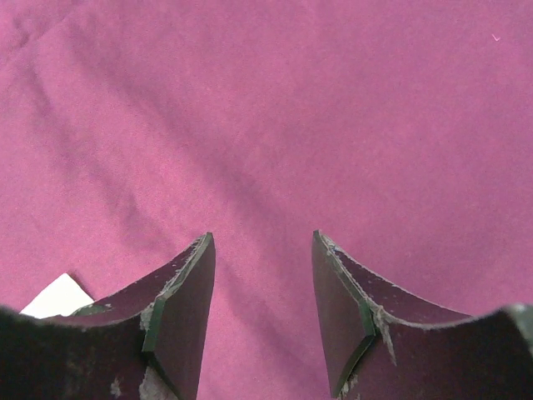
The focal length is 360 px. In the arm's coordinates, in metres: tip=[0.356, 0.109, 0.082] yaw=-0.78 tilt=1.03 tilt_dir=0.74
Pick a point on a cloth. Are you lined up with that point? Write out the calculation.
Cloth: pixel (401, 124)
Where the gripper would land, going straight down: (252, 245)
Error right in the picture ≈ 0.097 m
Error up in the picture ≈ 0.079 m
Picture right, in the arm's axes = (cos(yaw), sin(yaw)) = (cos(-0.78), sin(-0.78)) = (0.711, -0.703)
Picture up, in the arm's axes = (-sin(yaw), cos(yaw)) = (0.703, 0.711)
Move = error right * picture right + error up * picture up = 0.097 * (0.711, -0.703) + 0.079 * (0.703, 0.711) = (0.125, -0.012) m
New position = tip + move = (0.356, 0.109) + (0.125, -0.012) = (0.481, 0.097) m
Length of the move = sqrt(0.125^2 + (-0.012)^2) = 0.126 m
Lined up (within 0.02 m)? 0.126 >= 0.02, so no
